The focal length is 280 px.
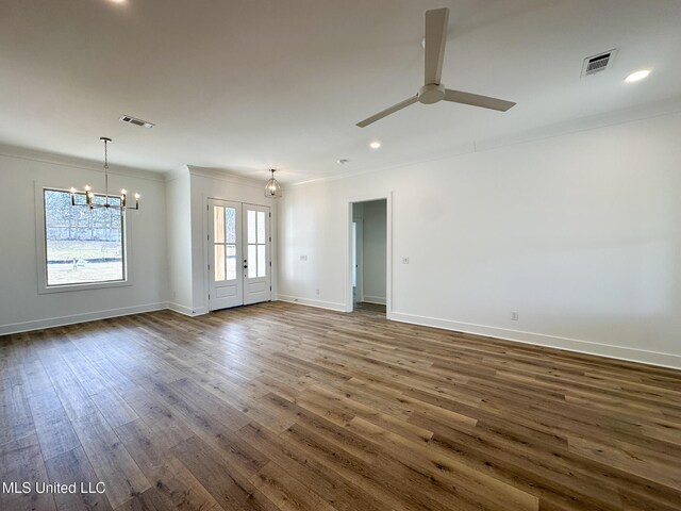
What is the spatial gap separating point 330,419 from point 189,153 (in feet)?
15.0

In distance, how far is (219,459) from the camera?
1.83 metres

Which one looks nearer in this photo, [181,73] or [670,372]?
[181,73]

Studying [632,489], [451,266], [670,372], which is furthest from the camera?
[451,266]

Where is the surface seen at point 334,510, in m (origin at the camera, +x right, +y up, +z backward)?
(-0.03, -1.35, -1.46)

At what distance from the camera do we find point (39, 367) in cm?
319

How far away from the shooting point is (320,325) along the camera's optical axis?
16.0 ft

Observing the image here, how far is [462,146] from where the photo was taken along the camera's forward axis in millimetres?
4301

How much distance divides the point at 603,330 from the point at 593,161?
212 centimetres

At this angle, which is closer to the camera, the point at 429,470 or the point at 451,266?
the point at 429,470

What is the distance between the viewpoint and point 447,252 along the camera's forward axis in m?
4.57

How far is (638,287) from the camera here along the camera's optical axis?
3.27 metres

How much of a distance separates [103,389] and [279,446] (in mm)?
2062

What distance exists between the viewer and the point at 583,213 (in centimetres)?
355

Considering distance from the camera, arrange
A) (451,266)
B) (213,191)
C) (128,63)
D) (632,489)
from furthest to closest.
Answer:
(213,191) → (451,266) → (128,63) → (632,489)

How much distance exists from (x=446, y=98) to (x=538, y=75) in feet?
3.98

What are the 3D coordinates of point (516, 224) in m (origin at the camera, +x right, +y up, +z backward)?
(2.53, 0.45, -3.98)

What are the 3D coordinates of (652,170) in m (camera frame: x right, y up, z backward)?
(3.61, 0.98, -3.20)

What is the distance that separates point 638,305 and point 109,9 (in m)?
5.64

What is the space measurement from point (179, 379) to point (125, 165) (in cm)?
462

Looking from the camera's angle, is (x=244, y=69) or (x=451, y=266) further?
(x=451, y=266)

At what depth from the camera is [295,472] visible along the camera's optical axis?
172 centimetres

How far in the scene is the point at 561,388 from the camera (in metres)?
2.71
